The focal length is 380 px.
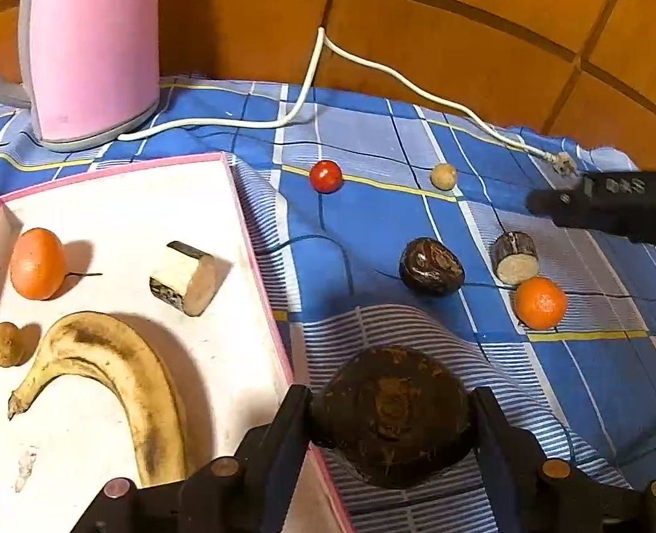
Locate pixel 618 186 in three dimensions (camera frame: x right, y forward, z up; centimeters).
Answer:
(14.1, 14.5, 4.4)

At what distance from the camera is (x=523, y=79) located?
47.3 centimetres

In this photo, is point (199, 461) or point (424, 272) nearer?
point (199, 461)

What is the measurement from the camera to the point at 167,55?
418mm

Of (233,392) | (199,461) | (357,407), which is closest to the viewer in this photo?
(357,407)

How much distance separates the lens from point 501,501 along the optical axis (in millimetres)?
66

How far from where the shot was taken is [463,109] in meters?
0.459

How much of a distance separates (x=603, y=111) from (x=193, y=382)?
2.359 feet

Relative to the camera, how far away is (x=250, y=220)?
0.835ft

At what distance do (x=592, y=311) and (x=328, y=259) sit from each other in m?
0.237

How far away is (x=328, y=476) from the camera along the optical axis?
0.126 m

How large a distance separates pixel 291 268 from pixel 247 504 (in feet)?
0.546

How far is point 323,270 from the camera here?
0.703 feet

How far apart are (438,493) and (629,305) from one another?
0.949 ft

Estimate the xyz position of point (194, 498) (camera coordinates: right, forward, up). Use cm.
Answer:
(-2.9, 6.3, -4.5)

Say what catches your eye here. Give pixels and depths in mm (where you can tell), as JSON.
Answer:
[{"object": "small brown fruit", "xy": [5, 344]}, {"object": "pink kettle", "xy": [84, 19]}, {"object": "cut stub", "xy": [184, 278], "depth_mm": 179}, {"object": "banana", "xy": [115, 382], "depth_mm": 139}, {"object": "dark brown round fruit", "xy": [392, 413], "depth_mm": 94}, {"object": "pink-rimmed white tray", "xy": [230, 326], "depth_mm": 196}]

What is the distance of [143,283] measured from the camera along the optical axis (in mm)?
206

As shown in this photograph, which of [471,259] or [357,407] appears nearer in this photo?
[357,407]
